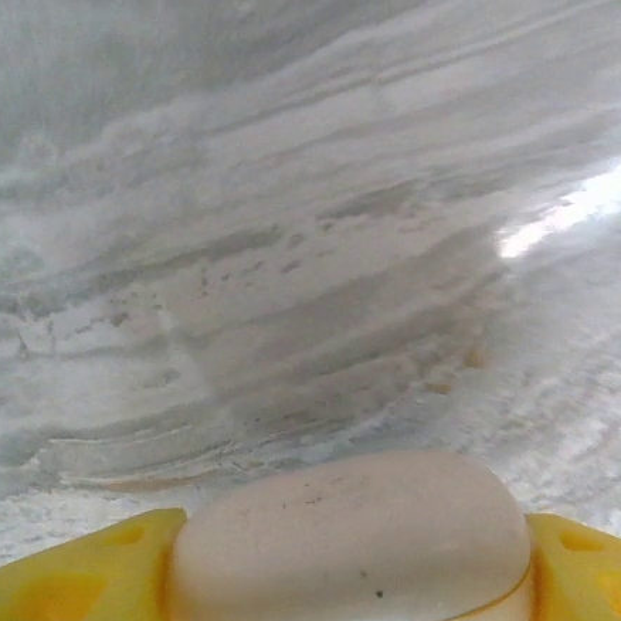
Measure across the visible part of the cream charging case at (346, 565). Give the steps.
Physical span ≈ 4.6 cm
Endpoints: (172, 565), (529, 565)
Span in pixels = 529 − 172 = 357 px
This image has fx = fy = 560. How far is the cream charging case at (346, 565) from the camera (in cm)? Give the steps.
Distance = focal length × physical span ÷ span in pixels = 560 × 4.6 ÷ 357 = 7.2 cm
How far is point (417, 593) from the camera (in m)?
0.067
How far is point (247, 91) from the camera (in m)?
0.072
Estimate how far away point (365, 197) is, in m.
0.080
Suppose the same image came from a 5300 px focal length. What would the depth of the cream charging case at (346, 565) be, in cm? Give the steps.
Distance = focal length × physical span ÷ span in pixels = 5300 × 4.6 ÷ 357 = 68.3 cm
